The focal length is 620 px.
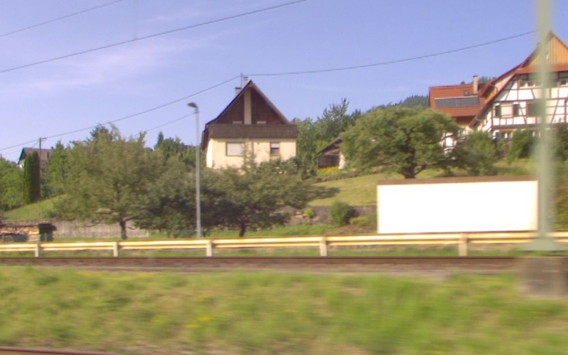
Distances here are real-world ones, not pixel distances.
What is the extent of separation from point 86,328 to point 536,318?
6671 millimetres

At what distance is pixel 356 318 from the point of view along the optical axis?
8.53 m

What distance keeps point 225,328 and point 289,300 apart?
111 centimetres

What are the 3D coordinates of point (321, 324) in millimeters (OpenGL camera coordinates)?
(519, -1995, -8603)

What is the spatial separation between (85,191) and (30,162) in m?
42.0

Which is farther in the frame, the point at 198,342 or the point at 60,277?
the point at 60,277

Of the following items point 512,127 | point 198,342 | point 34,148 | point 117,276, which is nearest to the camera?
point 198,342

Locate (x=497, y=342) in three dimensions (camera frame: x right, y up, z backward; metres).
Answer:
(2.66, -1.99, -7.74)

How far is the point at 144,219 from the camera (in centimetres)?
3195

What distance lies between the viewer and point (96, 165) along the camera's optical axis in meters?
33.4

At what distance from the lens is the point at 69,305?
34.6 ft

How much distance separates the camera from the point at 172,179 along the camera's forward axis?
99.5 feet

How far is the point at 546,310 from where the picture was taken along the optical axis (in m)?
8.21

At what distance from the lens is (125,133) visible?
35456 millimetres

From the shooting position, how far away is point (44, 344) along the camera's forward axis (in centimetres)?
924

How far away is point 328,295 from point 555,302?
3048mm

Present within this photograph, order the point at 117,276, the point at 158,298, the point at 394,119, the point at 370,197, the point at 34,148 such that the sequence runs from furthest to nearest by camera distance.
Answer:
the point at 34,148 → the point at 370,197 → the point at 394,119 → the point at 117,276 → the point at 158,298

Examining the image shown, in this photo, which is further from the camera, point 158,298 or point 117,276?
point 117,276

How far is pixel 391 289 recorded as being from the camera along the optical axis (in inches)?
350

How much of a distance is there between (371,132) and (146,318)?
1297 inches

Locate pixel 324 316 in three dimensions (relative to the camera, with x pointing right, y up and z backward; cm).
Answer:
(58, -191, -873)

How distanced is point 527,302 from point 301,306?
3.08m

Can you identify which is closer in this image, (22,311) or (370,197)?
(22,311)
